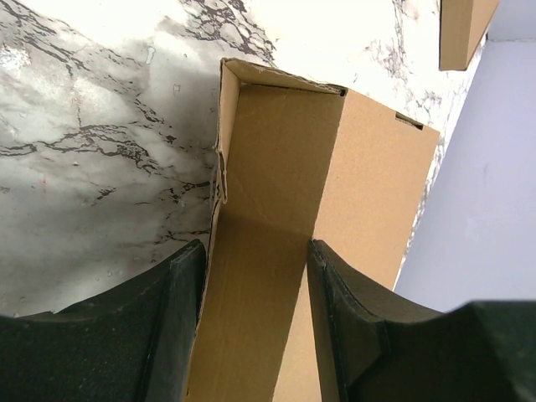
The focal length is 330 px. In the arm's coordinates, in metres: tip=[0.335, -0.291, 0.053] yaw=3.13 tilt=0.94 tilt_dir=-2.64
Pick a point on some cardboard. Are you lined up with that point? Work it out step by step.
Cardboard: pixel (466, 18)
Where the gripper would land, going straight down: (211, 225)
Gap right in the picture ≈ 0.369 m
Gap up in the picture ≈ 0.106 m
Picture right, in the arm's axes = (cos(yaw), sin(yaw)) = (cos(3.13), sin(3.13)) = (-1.000, 0.012)
Picture up, in the arm's axes = (-sin(yaw), cos(yaw)) = (-0.012, -1.000)
Move = gap right × picture right + gap up × picture up = 0.369 × (-1.000, 0.012) + 0.106 × (-0.012, -1.000) = (-0.370, -0.102) m
New position = tip + move = (0.335, -0.291) + (-0.370, -0.102) = (-0.035, -0.393) m
Length of the move = √((-0.370)² + (-0.102)²) = 0.384 m
Lined up (within 0.02 m)? 0.384 ≥ 0.02, so no
